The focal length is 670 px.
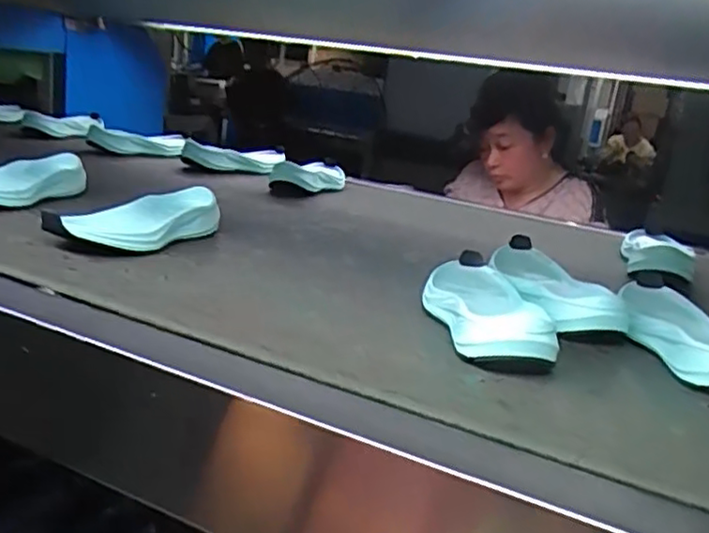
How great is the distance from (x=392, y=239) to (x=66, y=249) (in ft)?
1.188

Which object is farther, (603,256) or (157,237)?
(603,256)

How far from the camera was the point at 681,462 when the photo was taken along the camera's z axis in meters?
0.362

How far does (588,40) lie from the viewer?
894mm

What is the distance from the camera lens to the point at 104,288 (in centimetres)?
52.3

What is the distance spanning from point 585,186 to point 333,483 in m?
1.051

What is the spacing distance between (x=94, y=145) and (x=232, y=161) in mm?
268

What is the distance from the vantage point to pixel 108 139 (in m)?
1.205

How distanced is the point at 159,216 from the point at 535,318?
1.296ft

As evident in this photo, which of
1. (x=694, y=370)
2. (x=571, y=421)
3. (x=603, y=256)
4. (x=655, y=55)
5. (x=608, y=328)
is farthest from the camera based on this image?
(x=655, y=55)

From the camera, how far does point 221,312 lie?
505 millimetres

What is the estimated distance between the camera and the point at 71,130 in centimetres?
129.3

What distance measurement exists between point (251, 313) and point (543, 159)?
107.0 cm

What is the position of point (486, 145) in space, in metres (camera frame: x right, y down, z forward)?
(0.282, -0.258, 1.446)

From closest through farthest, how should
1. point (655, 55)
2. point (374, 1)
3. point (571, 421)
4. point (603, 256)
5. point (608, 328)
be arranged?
point (571, 421)
point (608, 328)
point (374, 1)
point (603, 256)
point (655, 55)

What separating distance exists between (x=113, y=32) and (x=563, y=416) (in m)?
2.334

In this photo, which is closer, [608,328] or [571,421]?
[571,421]

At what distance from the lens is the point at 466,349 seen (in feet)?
1.488

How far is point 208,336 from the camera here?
0.443 meters

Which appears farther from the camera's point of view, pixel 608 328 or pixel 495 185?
pixel 495 185

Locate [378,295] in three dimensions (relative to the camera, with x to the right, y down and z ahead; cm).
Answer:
(2.1, 2.5, 58.8)

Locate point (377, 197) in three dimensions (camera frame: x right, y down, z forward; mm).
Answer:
(37, -112, 1099)

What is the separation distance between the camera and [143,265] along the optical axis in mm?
589
